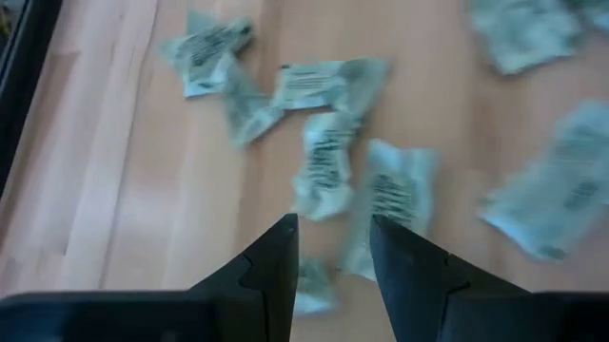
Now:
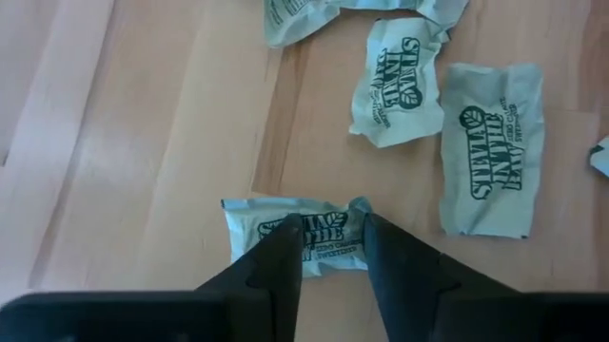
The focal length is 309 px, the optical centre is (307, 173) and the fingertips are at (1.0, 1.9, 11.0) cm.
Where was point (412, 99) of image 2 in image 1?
[333, 180]
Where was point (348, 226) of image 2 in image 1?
[306, 278]
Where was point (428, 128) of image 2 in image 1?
[343, 205]
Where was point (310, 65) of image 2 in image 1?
[268, 152]
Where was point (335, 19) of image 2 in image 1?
[281, 117]
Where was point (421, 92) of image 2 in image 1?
[339, 174]
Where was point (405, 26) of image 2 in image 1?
[327, 120]
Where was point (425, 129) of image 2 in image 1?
[341, 205]
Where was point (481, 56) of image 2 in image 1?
[390, 134]
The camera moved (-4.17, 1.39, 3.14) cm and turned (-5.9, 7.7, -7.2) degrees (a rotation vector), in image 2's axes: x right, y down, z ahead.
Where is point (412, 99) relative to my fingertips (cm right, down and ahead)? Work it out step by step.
Same point in image 1: (333, 180)
Lens distortion: small
With the camera's turn undone = (333, 180) rotated by (5.9, -7.7, 7.2) degrees = (292, 149)
Shift in x = 292 − 412 = -120 px
Pixels from centre = 292 − 307 = -15 px
Depth = (focal length × move right − pixels from centre × move ahead) / shift = (309 × (-4.17) − (-15) × 3.14) / (-120) = (-1288.53 − (-47.1)) / (-120) = -1241.43 / (-120) = 10.3 cm
Right of the camera = (x − centre x) × depth / focal length = (412 − 307) × 10.3 / 309 = 3.5 cm
Down from the camera = (y − centre y) × depth / focal length = (99 − 173) × 10.3 / 309 = -2.5 cm
From the fingertips = (right, down, depth) − fingertips = (3.5, -2.5, 10.3) − (1.0, 1.9, 11.0) = (2.5, -4.4, -0.7) cm
Between the fingers? no
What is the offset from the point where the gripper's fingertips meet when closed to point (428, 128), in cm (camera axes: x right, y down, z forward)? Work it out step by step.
Same point in image 1: (343, 205)
Lens distortion: small
With the camera's turn undone = (343, 205) rotated by (5.9, -7.7, 7.2) degrees = (299, 175)
Shift in x = 299 − 428 = -129 px
Pixels from centre = 299 − 307 = -8 px
Depth = (focal length × move right − pixels from centre × move ahead) / shift = (309 × (-4.17) − (-8) × 3.14) / (-129) = (-1288.53 − (-25.12)) / (-129) = -1263.41 / (-129) = 9.8 cm
Right of the camera = (x − centre x) × depth / focal length = (428 − 307) × 9.8 / 309 = 3.8 cm
Down from the camera = (y − centre y) × depth / focal length = (128 − 173) × 9.8 / 309 = -1.4 cm
From the fingertips = (right, down, depth) − fingertips = (3.8, -1.4, 9.8) − (1.0, 1.9, 11.0) = (2.8, -3.3, -1.2) cm
Between the fingers? no
